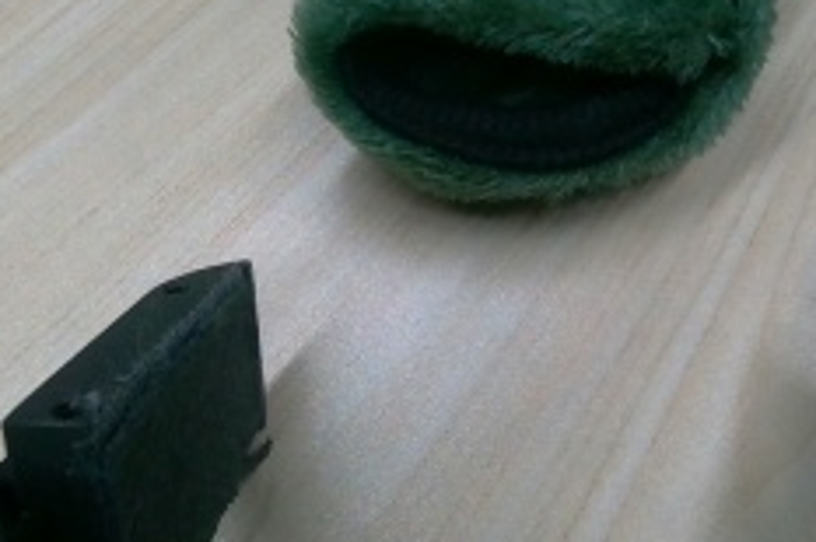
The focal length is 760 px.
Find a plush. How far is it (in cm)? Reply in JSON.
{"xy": [534, 19], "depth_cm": 9.7}
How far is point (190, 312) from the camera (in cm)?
7.3
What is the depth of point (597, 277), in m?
0.11
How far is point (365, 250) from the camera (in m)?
0.12
